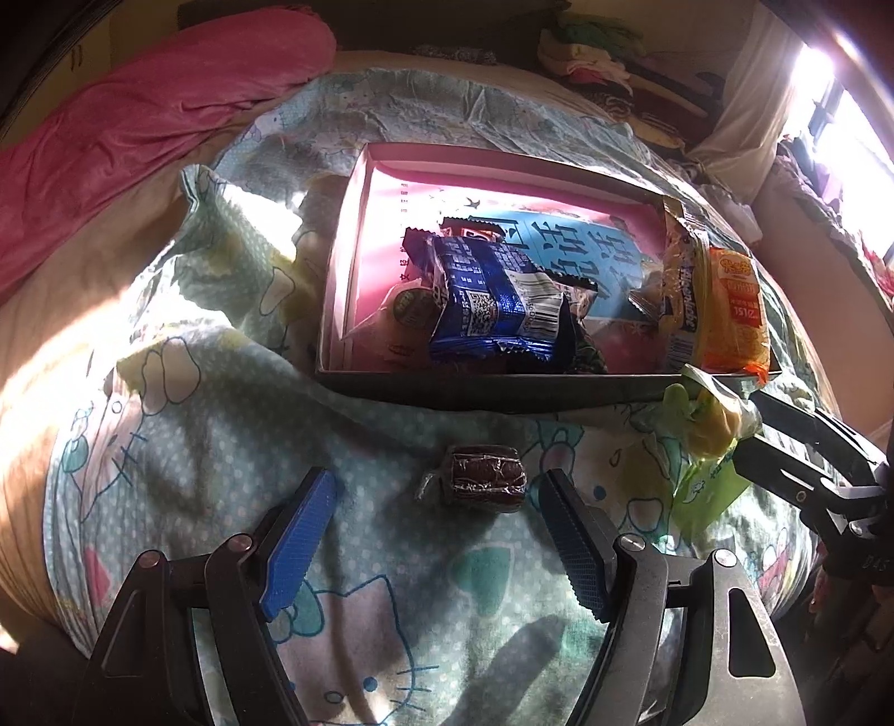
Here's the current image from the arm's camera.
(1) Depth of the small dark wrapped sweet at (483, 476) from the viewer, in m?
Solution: 0.119
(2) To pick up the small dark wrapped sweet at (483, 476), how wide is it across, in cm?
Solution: 3.3
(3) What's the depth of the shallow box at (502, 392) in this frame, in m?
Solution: 0.132
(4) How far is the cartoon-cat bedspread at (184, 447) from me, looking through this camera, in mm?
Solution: 116
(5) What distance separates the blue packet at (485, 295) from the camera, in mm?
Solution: 116
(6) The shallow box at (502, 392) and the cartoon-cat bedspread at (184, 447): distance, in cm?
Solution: 13.7
